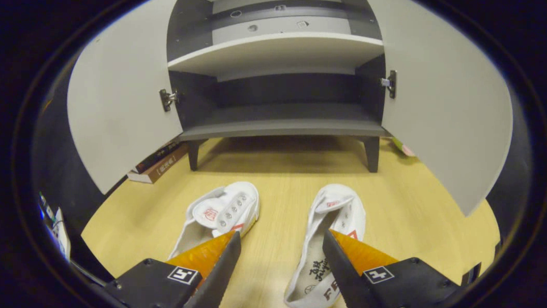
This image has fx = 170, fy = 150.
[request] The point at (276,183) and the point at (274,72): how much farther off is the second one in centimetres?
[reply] 13.3 cm
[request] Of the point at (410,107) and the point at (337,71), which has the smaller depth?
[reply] the point at (410,107)
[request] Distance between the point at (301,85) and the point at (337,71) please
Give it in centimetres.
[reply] 13.3 cm
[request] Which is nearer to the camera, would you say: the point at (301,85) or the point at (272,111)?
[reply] the point at (272,111)
